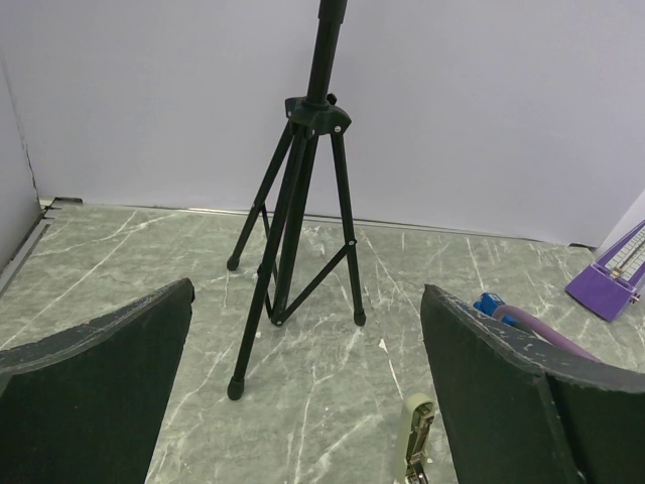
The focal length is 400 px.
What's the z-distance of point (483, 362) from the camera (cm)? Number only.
9.2

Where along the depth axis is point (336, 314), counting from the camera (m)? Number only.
0.594

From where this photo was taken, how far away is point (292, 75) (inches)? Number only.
24.4

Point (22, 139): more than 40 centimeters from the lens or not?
Yes.

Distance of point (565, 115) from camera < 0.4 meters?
No.

